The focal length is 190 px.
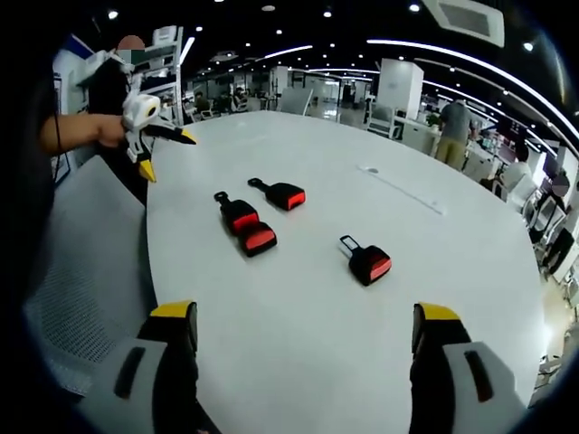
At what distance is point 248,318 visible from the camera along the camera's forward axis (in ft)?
0.653

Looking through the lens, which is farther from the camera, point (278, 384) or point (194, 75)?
point (194, 75)

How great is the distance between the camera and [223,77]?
198.49 inches

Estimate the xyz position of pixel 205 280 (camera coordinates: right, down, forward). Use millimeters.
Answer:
(-126, 83, 234)

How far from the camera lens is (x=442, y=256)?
27.8 cm

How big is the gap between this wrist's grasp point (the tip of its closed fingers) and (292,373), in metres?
0.099

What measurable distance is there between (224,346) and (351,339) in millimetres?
143

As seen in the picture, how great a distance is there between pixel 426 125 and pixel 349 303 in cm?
363.6

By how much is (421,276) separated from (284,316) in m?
0.216

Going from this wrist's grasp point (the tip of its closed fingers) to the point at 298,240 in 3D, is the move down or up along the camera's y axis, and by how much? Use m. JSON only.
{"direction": "up", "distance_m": 0.030}

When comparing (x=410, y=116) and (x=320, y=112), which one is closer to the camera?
(x=410, y=116)

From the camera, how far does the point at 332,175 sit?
503 millimetres

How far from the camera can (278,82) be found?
16.945ft

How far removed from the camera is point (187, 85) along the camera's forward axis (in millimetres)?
4637

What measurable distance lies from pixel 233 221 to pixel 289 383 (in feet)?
0.779

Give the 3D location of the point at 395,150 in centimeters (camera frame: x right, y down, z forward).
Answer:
(47.8, -34.0, 79.1)

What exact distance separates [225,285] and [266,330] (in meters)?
0.084

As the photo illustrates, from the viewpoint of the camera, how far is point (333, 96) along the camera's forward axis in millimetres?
5497

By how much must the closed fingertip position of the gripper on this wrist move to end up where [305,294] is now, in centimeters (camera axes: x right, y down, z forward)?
(0.7, 3.1, 10.4)

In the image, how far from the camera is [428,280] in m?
0.240

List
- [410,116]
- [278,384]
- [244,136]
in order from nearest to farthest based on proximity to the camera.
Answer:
1. [278,384]
2. [244,136]
3. [410,116]

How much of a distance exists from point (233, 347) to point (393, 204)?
0.417m

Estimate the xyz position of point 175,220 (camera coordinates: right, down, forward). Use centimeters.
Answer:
(-24.6, -0.1, 33.4)

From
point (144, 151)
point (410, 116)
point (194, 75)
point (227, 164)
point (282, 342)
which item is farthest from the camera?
point (194, 75)

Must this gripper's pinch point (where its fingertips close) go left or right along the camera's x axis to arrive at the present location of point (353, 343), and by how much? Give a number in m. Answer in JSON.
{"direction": "right", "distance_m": 0.060}

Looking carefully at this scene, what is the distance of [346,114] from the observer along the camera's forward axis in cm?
499.5
